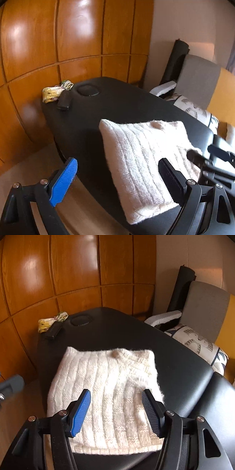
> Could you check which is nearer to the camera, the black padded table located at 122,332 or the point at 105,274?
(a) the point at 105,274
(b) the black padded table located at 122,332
(b)
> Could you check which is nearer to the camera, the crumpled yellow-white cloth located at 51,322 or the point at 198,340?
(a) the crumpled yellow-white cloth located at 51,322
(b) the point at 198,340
(a)
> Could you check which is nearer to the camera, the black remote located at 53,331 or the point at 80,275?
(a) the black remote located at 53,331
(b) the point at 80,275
(a)
